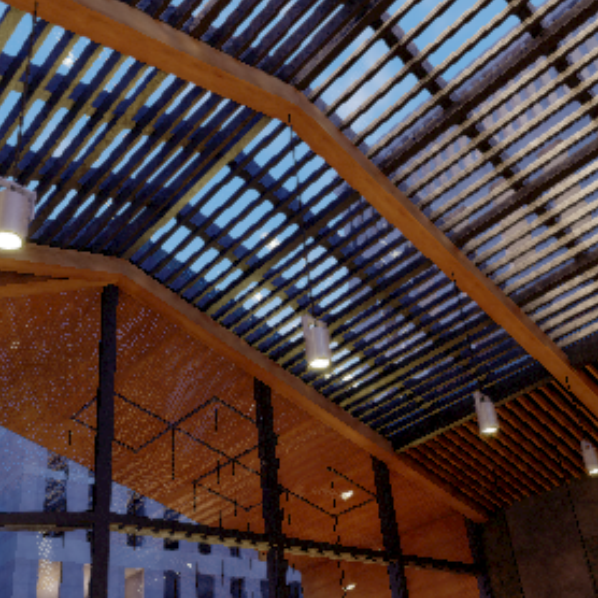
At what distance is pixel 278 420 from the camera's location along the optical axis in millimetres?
9191

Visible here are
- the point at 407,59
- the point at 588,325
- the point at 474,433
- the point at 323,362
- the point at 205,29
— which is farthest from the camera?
the point at 474,433

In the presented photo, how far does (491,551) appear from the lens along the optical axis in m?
9.50

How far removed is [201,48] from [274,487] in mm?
4461

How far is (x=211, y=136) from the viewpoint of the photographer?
20.2ft

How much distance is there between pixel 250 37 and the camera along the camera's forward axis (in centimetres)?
534

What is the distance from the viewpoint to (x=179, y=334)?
27.2 feet

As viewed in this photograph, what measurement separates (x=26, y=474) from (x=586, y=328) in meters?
29.2

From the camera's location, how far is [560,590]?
8509 millimetres

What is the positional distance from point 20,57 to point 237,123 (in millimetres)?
1750

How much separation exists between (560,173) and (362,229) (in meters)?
1.87

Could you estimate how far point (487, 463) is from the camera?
8.94 meters

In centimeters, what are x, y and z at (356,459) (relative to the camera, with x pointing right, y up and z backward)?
(84, -234, -958)

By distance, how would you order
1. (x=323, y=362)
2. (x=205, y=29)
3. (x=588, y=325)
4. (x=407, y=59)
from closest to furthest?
(x=323, y=362) → (x=205, y=29) → (x=407, y=59) → (x=588, y=325)

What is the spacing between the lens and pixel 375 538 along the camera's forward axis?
11.1 meters

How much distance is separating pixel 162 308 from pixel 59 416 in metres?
3.22

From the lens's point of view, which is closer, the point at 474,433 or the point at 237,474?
the point at 474,433

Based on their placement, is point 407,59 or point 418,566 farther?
point 418,566

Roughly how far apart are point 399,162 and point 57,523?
14.1 ft

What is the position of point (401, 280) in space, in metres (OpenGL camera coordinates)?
(1.09, 0.14, -7.14)

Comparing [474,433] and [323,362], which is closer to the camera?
[323,362]

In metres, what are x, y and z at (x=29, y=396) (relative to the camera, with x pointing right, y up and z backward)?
(-3.56, -1.39, -9.54)

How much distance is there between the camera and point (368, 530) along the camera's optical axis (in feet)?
35.9
